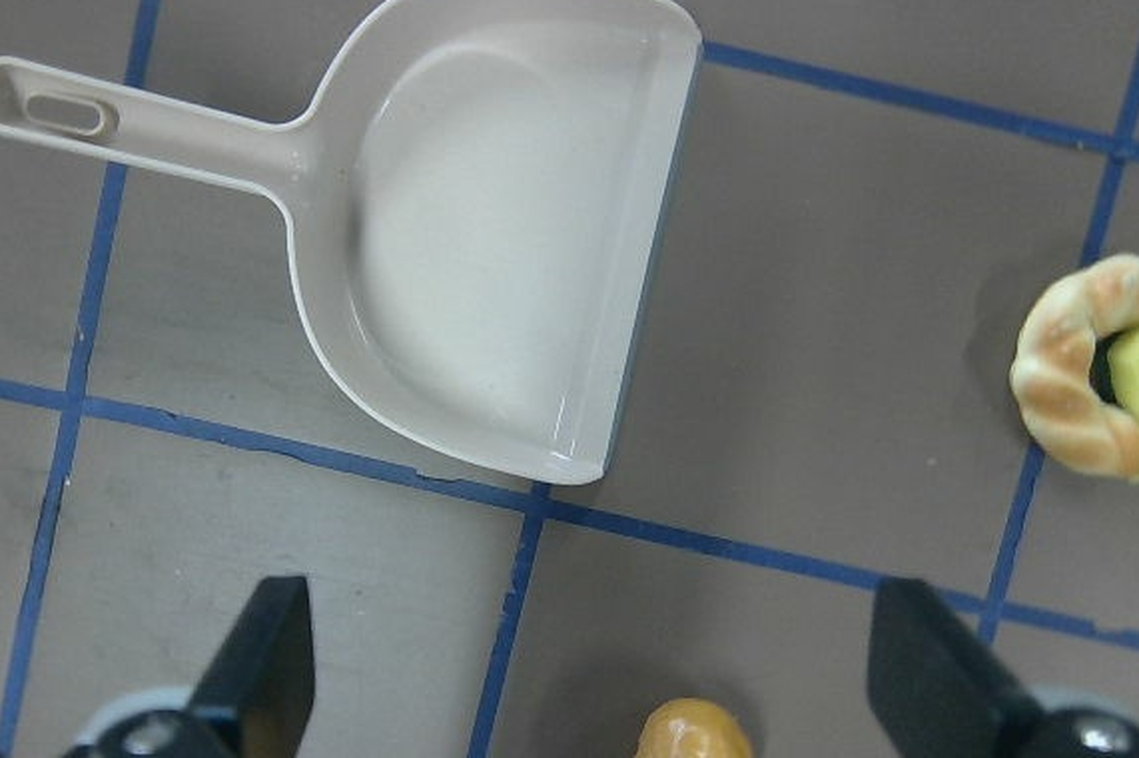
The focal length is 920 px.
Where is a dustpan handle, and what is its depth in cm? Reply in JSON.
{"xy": [22, 100], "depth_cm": 44.8}
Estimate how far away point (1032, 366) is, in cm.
44.5
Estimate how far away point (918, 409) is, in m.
0.469
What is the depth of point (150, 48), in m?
0.463
